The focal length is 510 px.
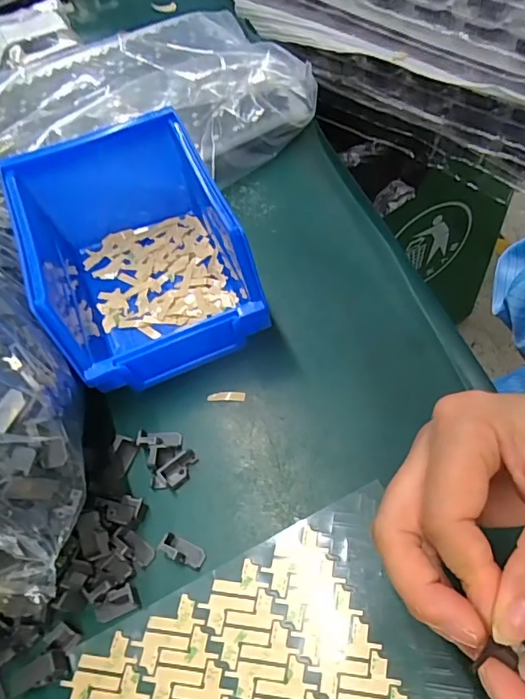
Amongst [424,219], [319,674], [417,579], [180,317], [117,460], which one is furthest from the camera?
[424,219]

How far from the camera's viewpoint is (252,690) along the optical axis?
21.2 cm

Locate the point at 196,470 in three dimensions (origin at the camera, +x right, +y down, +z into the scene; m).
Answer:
(-0.033, 0.068, 0.277)

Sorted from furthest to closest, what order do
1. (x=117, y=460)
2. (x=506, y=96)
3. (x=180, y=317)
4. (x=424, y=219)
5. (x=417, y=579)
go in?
(x=424, y=219) > (x=506, y=96) > (x=180, y=317) > (x=117, y=460) > (x=417, y=579)

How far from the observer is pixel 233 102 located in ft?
1.311

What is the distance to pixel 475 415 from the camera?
0.158 m

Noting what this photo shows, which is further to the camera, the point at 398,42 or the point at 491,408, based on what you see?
the point at 398,42

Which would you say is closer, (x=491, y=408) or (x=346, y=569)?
(x=491, y=408)

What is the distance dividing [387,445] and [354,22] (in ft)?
1.571

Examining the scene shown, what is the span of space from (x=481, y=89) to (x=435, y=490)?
46.8cm

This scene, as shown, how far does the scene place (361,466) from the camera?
0.263 metres

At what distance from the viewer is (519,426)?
0.508 ft

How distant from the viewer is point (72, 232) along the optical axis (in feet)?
1.202

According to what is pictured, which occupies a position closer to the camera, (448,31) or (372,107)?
(448,31)

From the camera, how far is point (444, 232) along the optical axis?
80.8 cm

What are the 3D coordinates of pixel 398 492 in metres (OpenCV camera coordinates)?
(0.049, 0.052, 0.170)

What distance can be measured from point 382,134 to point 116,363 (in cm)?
46.5

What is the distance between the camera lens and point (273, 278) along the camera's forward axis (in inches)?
13.45

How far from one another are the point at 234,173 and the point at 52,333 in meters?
0.193

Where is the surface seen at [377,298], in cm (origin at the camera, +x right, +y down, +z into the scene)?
(7.5, -2.9, 31.9)

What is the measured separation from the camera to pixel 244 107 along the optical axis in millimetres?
396

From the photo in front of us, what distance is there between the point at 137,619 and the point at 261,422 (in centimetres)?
11.5

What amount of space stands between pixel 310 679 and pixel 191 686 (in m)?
0.054
